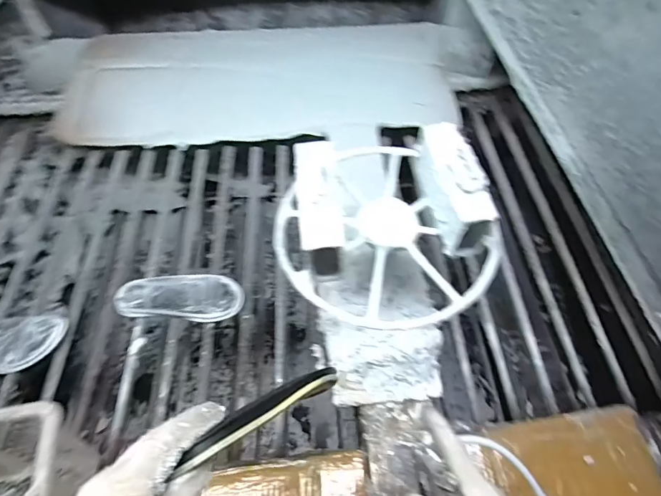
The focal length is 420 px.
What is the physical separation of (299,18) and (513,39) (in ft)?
3.128

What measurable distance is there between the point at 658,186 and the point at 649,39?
211 millimetres

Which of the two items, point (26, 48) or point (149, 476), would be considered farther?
point (26, 48)

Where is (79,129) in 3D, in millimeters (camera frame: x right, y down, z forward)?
(-641, -306, 1142)

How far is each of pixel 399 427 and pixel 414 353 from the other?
0.350ft

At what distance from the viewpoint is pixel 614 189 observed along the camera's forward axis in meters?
0.655

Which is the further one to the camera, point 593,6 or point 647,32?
point 593,6

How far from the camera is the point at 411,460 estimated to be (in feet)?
1.260

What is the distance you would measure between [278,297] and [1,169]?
0.792 metres

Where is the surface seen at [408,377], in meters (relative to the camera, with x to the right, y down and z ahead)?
(0.118, 0.194, 0.622)

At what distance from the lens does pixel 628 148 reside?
2.015 feet

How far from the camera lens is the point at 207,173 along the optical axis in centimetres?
104.1

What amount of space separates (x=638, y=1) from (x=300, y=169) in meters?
0.574

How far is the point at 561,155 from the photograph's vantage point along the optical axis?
0.770 m

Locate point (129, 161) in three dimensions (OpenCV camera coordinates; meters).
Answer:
(-0.484, -0.210, 1.068)

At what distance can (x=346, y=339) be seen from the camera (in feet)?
2.152

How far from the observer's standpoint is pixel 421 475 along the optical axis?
14.60 inches

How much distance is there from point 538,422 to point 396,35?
110.2 centimetres

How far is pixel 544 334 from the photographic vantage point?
1.045m

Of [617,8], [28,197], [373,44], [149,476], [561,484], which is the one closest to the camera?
[149,476]

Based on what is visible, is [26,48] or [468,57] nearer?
[468,57]

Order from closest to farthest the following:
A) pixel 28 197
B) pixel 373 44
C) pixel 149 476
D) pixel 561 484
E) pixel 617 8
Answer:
pixel 149 476
pixel 561 484
pixel 617 8
pixel 28 197
pixel 373 44

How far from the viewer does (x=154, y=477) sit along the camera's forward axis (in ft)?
1.002
